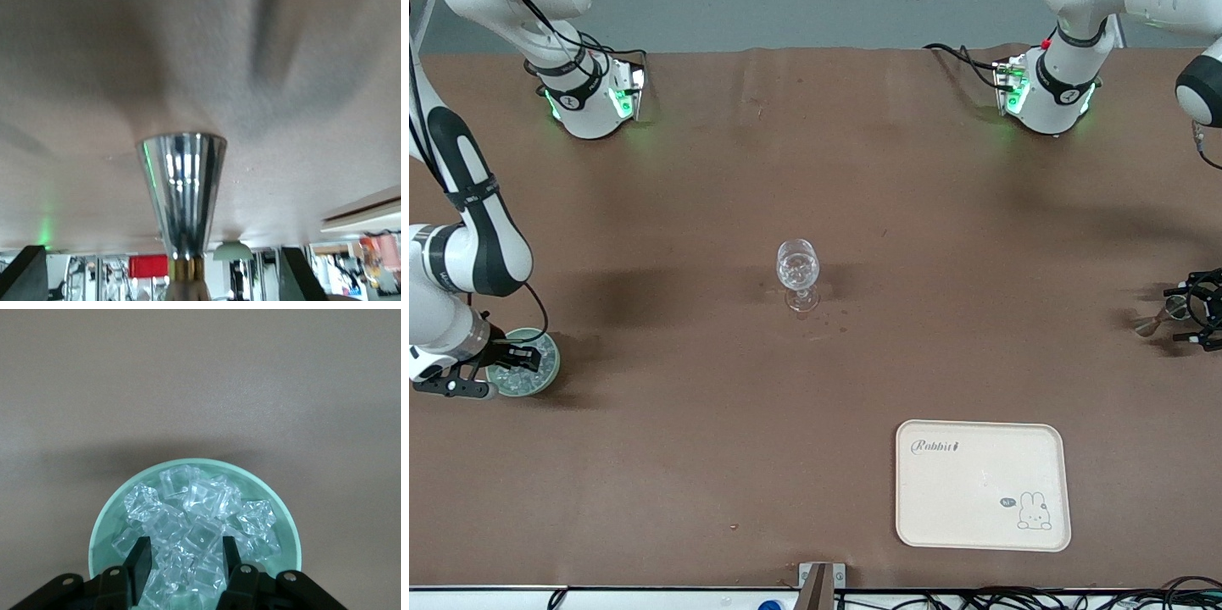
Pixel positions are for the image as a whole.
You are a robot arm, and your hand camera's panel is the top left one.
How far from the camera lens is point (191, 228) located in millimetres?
172

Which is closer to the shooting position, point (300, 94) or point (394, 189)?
point (300, 94)

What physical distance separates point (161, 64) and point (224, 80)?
0.021 metres

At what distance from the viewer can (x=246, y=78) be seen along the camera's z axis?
0.370 ft

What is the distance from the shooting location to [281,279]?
0.155 m

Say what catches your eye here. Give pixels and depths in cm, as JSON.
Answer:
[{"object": "shiny metal jigger", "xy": [183, 182], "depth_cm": 16.6}]

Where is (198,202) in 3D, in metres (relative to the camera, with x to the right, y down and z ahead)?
(-0.001, 0.022, 0.170)

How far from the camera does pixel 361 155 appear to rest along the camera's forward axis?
214 mm

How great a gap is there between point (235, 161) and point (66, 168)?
0.087 metres

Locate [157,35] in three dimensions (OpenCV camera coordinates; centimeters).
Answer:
(-1.0, -2.6, 8.8)

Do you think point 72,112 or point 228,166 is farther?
point 228,166

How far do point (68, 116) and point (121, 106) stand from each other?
0.020 m

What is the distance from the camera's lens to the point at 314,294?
0.398 ft

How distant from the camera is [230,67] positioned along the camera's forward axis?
0.107 meters

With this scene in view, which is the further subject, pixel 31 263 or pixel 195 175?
pixel 195 175

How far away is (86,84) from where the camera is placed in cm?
10.9

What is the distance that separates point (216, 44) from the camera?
9.2cm

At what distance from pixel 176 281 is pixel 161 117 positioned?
0.235ft
